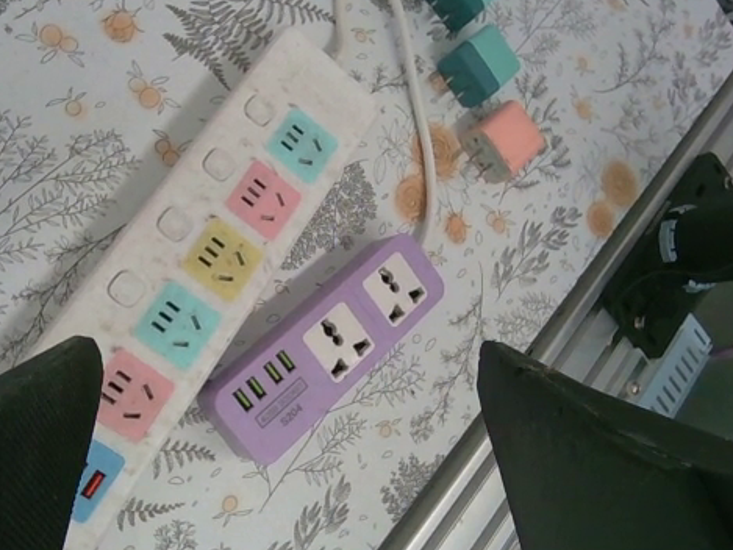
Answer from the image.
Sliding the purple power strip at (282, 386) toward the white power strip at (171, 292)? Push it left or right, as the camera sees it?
left
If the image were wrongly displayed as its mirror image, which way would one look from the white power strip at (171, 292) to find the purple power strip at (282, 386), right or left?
left
